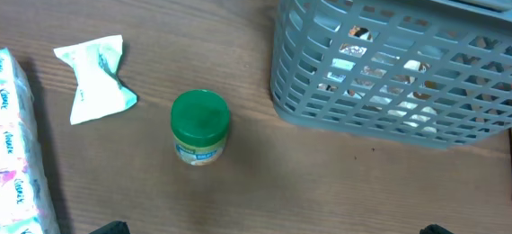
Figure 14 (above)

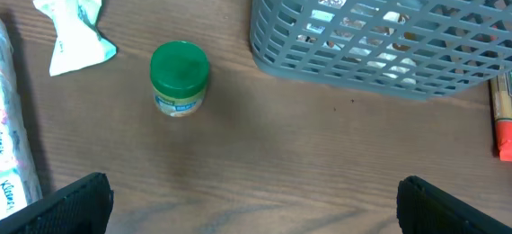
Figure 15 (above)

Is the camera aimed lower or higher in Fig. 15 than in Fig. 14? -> lower
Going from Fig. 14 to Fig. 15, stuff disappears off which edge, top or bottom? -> top
